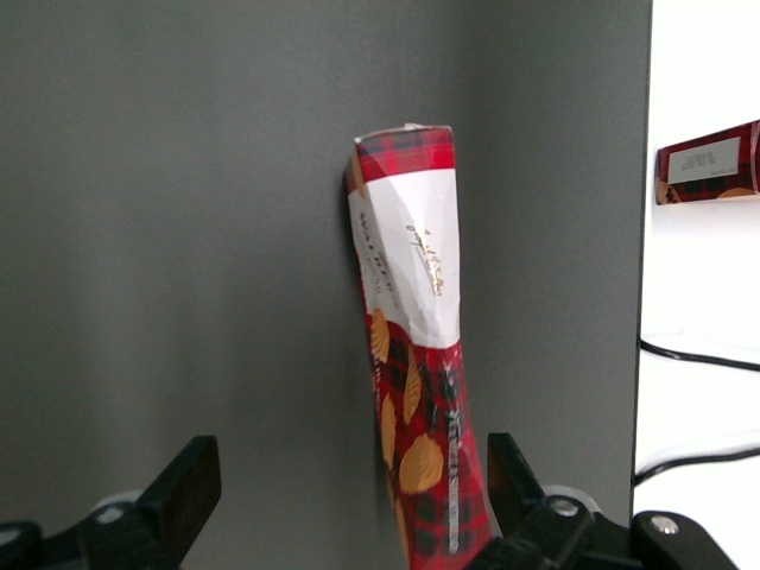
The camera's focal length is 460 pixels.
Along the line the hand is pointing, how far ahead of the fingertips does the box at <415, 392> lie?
0.061 m
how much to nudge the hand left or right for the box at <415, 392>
Right: 0.028 m
